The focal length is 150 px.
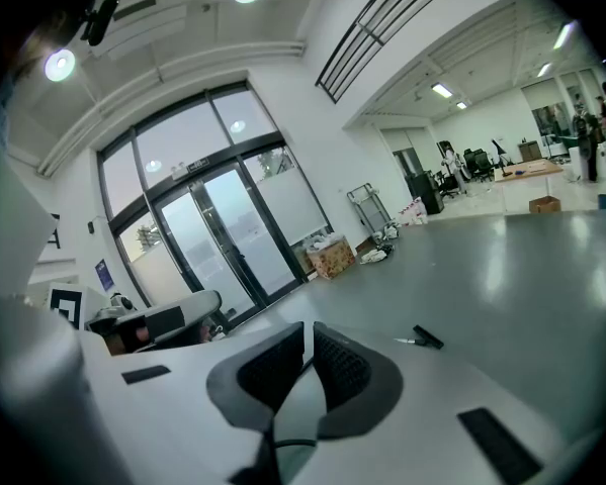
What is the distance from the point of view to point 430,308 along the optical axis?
2.882 ft

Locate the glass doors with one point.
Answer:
[225, 245]

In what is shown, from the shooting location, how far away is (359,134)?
2904mm

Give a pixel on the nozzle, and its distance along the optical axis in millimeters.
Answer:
(427, 337), 679 millimeters

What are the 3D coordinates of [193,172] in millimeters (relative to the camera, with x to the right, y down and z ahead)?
(-1734, -1124, 2053)

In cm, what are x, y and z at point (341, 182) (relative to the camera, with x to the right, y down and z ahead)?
(69.9, -111.5, 267.7)

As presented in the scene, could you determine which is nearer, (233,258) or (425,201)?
(233,258)

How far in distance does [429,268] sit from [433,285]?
294mm

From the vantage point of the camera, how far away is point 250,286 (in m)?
2.37

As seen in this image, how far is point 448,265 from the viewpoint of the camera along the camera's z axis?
1136 mm

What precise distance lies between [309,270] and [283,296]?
650 mm

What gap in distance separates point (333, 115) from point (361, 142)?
0.84 meters

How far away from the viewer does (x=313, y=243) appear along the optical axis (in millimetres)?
2700

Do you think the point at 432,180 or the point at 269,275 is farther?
the point at 432,180

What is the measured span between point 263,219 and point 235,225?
465mm

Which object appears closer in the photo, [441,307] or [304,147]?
[441,307]

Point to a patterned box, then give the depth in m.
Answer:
[334, 258], 2.337 m

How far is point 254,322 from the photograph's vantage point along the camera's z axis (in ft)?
7.03

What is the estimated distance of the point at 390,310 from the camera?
1.12 m

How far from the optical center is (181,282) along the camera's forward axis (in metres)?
2.06
